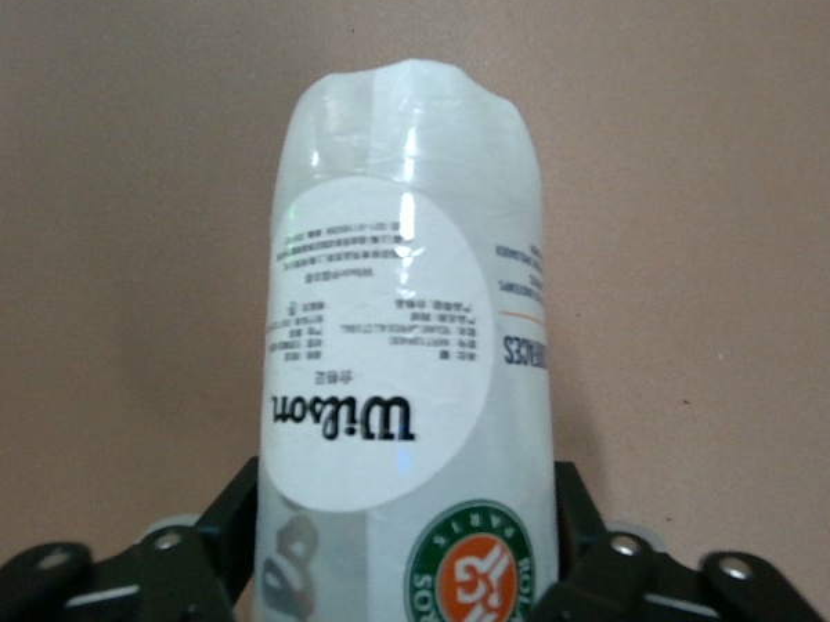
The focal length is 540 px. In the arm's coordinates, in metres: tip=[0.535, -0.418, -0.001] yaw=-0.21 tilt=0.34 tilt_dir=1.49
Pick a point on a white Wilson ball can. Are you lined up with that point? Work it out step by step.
White Wilson ball can: pixel (408, 346)
Going straight down, the gripper lands at: (413, 498)
Gap right in the picture ≈ 0.008 m
Gap up in the picture ≈ 0.036 m
Picture right, in the arm's axes = (cos(yaw), sin(yaw)) = (cos(-0.21), sin(-0.21)) = (0.978, -0.208)
Picture up, in the arm's axes = (-sin(yaw), cos(yaw)) = (0.208, 0.978)
Move = gap right · picture right + gap up · picture up = 0.008 · (0.978, -0.208) + 0.036 · (0.208, 0.978) = (0.015, 0.034) m
New position = tip + move = (0.535, -0.418) + (0.015, 0.034) = (0.550, -0.384) m
Distance to move = √(0.015² + 0.034²) = 0.037 m
Lined up (within 0.02 m)? 0.037 ≥ 0.02, so no
